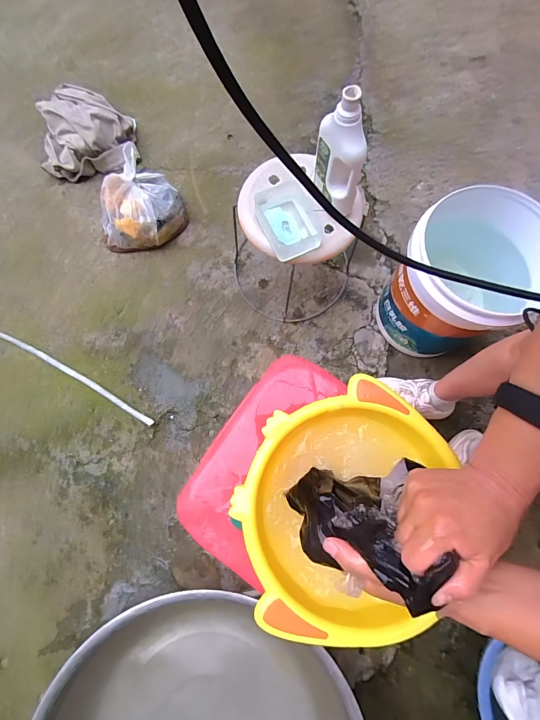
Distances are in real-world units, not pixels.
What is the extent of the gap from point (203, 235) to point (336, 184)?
1.824 ft

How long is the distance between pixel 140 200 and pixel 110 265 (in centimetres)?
22.2

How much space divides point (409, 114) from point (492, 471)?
4.627ft

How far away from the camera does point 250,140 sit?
48.44 inches

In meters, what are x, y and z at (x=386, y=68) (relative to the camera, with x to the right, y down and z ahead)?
(0.439, -1.096, 1.325)

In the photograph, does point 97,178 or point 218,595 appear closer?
point 218,595

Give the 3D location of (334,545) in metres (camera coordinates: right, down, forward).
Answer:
(0.061, 0.176, 0.325)

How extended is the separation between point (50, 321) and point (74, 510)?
21.25 inches

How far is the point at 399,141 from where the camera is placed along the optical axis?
1.238m

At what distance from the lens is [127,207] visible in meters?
0.995

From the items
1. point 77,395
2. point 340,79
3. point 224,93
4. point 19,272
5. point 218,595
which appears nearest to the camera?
point 218,595

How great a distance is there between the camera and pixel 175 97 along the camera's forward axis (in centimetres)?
124.1

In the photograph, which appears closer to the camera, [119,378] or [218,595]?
[218,595]

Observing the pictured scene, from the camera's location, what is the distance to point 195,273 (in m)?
1.083

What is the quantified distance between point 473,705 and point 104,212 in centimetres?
162.9

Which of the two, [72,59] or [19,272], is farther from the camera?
[72,59]

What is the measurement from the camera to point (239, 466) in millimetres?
477

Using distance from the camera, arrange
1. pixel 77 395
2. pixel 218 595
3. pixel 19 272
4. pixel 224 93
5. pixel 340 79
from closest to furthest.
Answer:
pixel 218 595, pixel 77 395, pixel 19 272, pixel 224 93, pixel 340 79

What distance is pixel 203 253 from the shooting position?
1.103m

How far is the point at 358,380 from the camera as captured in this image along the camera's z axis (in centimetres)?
42.4

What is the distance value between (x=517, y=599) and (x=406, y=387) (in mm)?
656

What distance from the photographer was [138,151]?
1.165 metres

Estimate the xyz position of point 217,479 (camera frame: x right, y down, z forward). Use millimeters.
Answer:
(-74, 166, 474)
